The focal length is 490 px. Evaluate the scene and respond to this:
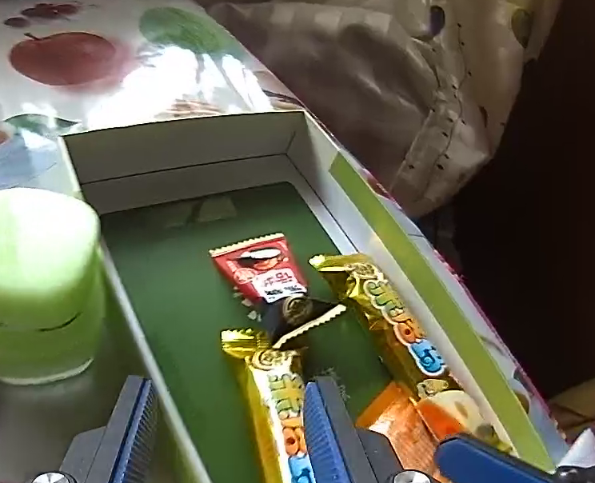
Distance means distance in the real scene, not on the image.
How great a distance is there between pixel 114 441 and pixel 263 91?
1.025 ft

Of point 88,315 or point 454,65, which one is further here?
point 454,65

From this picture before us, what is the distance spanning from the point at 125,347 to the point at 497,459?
0.460 feet

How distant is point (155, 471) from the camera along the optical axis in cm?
16.6

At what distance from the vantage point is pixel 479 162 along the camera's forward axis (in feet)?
2.027

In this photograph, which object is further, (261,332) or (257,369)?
(261,332)

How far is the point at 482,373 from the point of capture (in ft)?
0.725

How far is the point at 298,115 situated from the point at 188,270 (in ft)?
0.397

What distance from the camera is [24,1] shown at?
358mm

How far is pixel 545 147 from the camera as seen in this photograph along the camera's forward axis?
82.8cm

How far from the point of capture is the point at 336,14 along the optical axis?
590 millimetres

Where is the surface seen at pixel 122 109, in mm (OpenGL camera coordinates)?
(-110, 87, -295)

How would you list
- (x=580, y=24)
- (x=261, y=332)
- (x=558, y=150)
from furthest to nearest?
(x=558, y=150)
(x=580, y=24)
(x=261, y=332)

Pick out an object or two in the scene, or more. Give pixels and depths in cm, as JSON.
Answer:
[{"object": "green box", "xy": [397, 224], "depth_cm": 25.3}, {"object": "green cup", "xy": [26, 305], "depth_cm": 13.0}, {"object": "red packet", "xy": [260, 273], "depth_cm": 22.9}]

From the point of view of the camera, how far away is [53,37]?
1.081ft

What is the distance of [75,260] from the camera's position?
5.56 inches

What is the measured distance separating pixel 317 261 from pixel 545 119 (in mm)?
762

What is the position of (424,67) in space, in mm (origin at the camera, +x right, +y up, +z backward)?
(172, 228, -608)
